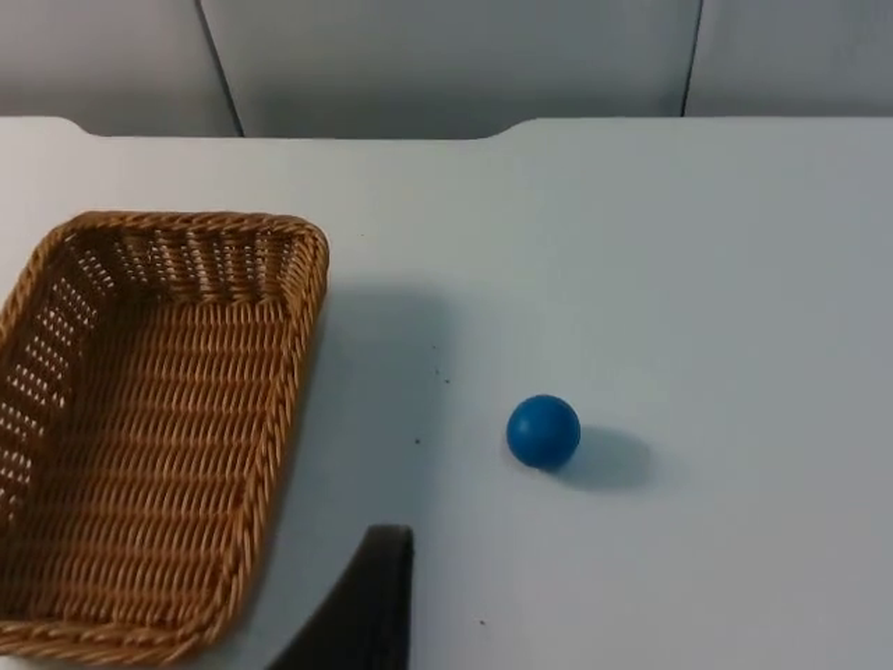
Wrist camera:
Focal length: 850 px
Quick one: depth of the basket near [156, 331]? Tell me briefly.

It's 590 millimeters away.

Quick one: depth of the ball near [544, 425]? Tell me briefly.

It's 483 millimeters away.

Tell me how wide the ball near [544, 425] is. Tell me briefly.

Somewhere near 42 millimeters.

